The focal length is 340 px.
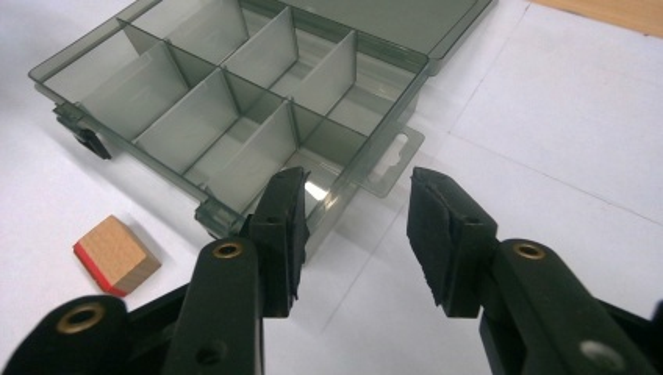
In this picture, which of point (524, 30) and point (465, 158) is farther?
point (524, 30)

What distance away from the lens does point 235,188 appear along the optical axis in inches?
6.65

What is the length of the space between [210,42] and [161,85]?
0.05 meters

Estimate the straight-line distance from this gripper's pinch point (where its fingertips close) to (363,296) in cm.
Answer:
6.9

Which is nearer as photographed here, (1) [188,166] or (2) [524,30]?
(1) [188,166]

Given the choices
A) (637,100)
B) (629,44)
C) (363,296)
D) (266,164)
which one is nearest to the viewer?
(363,296)

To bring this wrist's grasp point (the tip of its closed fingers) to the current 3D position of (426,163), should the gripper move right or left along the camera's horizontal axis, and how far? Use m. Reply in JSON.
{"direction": "right", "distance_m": 0.047}

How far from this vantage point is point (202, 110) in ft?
0.63

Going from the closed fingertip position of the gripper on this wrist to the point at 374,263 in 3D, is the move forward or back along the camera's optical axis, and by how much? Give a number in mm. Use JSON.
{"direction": "forward", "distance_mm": 58}

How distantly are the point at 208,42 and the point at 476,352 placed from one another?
24.1 cm

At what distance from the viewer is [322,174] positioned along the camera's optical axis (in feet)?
0.65

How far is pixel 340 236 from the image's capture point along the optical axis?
0.585 feet

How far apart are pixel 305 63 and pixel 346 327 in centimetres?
17.8

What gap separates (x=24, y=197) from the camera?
201 millimetres

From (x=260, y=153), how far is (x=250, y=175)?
0.042 feet

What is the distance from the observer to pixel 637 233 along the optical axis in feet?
0.56

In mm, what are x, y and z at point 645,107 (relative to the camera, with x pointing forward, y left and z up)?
(211, -196, 50)

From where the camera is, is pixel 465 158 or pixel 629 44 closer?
pixel 465 158

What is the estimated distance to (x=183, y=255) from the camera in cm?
17.8

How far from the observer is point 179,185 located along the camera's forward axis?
6.23 inches

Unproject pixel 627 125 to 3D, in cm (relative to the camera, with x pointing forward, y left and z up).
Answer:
(20.5, -18.0, 3.7)

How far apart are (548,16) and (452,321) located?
244mm

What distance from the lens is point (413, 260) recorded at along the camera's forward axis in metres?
0.17

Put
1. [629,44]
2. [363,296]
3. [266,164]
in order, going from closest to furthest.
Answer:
[363,296] → [266,164] → [629,44]

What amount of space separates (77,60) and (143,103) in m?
0.05

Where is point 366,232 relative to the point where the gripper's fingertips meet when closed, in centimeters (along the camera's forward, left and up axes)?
(6.7, -1.0, -1.7)

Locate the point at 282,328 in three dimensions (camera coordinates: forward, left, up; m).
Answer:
(0.157, 0.023, -0.066)
